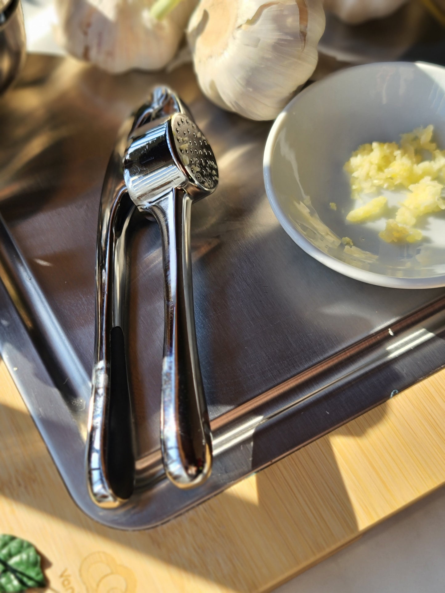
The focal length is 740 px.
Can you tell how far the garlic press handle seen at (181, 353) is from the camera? 24.5cm.
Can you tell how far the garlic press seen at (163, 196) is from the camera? 27.8cm.
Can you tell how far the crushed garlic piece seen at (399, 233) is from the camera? 28.1cm.
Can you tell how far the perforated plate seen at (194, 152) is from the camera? 28.5cm.
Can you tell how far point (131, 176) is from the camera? 28.0cm.
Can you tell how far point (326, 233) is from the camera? 28.5cm.
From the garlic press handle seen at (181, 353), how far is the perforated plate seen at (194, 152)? 8.5cm.
